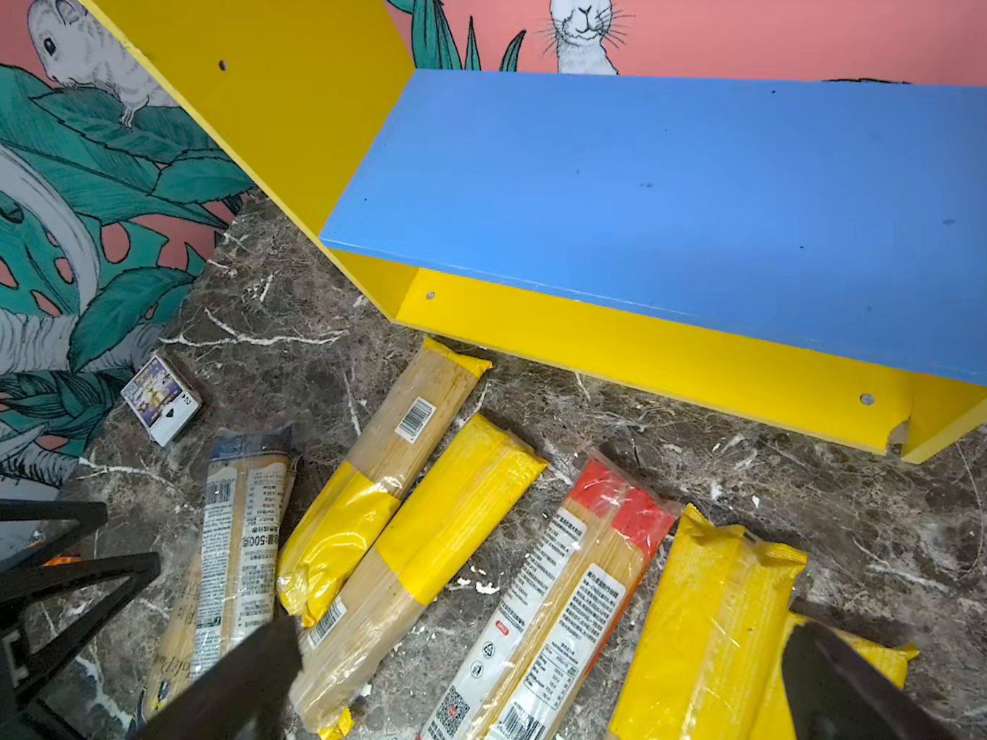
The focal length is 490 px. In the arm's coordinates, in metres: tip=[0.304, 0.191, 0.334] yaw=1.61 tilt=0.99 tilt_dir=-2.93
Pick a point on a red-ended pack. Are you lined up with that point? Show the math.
Red-ended pack: at (548, 620)
Spot straight below the gripper: (644, 652)
Gap right in the image ≈ -0.067 m
Gap up in the image ≈ 0.019 m
Image right, in the arm's axes = (cos(yaw), sin(yaw)) = (cos(1.61), sin(1.61)) = (-0.039, 0.999)
Image up, in the arm's axes = (-sin(yaw), cos(yaw)) = (-0.999, -0.039)
Move = gap right * image right + gap up * image up = -0.067 * (-0.039, 0.999) + 0.019 * (-0.999, -0.039) = (-0.016, -0.068) m
Target = tip + move = (0.304, 0.191) + (-0.016, -0.068) = (0.288, 0.123) m
Length of the move = sqrt((-0.016)^2 + (-0.068)^2) = 0.070 m
Lined up (within 0.02 m)? 0.070 >= 0.02, so no
